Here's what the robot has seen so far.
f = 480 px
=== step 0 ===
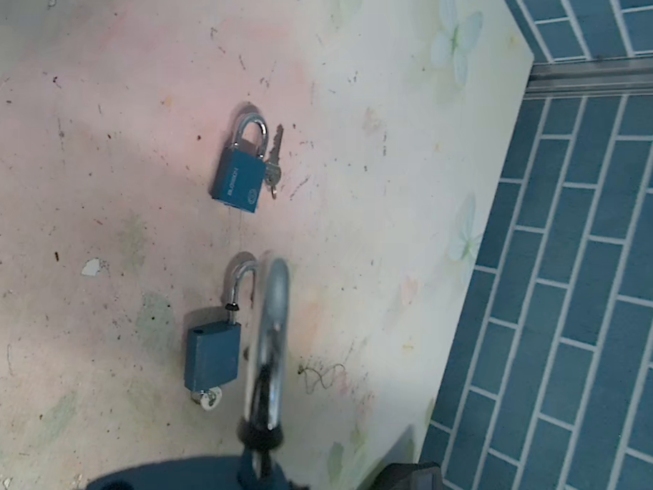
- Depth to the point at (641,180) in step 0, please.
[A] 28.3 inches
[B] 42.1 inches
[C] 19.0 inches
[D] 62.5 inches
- A
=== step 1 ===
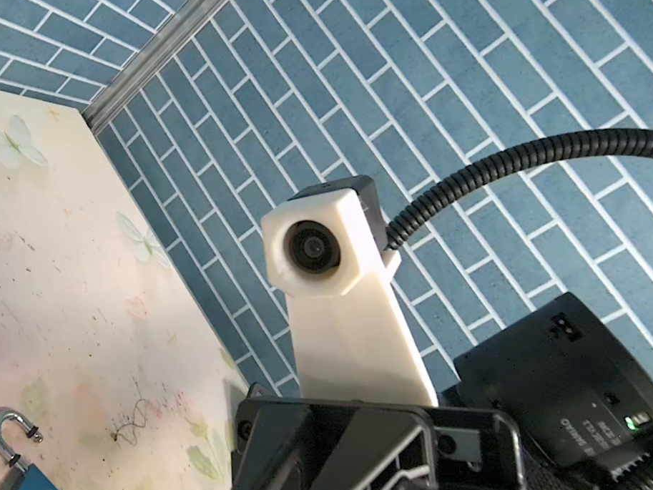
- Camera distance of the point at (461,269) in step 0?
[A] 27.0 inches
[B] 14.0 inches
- A
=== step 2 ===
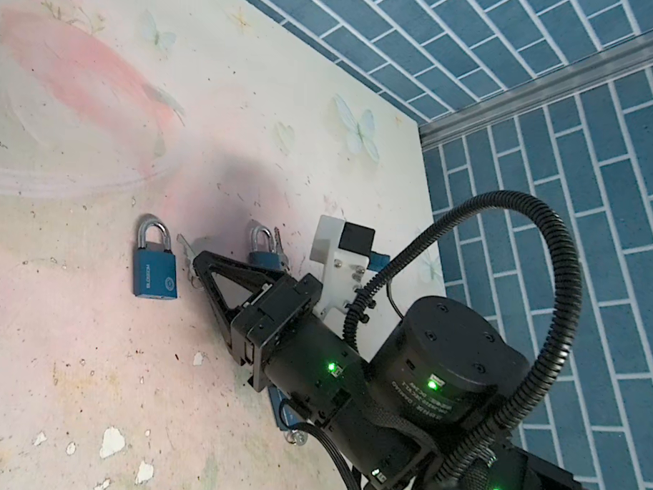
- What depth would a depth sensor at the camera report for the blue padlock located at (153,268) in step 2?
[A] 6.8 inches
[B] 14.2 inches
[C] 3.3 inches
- B
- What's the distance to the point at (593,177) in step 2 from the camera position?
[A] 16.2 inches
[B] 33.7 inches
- B
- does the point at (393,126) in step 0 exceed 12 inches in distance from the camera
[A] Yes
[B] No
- A
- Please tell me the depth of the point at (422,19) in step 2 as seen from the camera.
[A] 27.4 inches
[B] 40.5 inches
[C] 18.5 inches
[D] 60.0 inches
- A
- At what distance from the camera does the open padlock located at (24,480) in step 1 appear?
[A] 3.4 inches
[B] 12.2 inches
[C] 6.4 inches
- B
